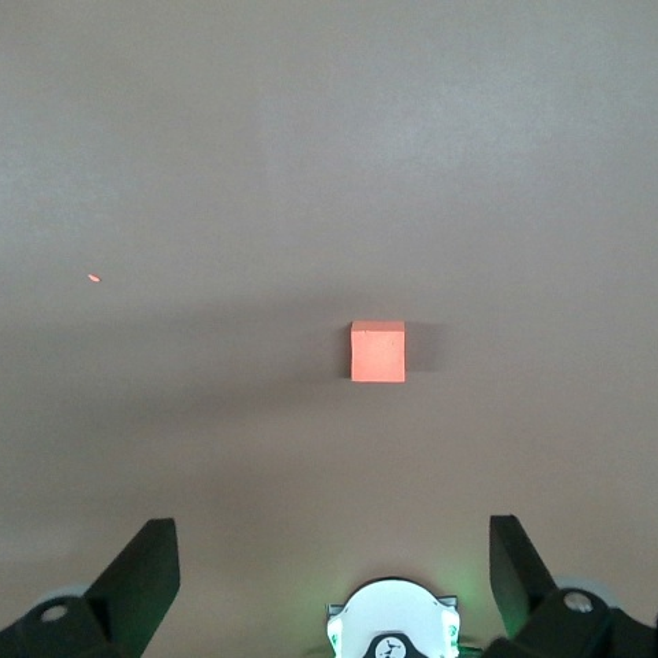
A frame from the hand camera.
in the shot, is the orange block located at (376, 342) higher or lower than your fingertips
Higher.

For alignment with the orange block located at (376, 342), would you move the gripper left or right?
Right.

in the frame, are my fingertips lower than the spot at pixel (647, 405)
Yes.

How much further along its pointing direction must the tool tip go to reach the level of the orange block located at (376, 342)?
Around 443 millimeters.

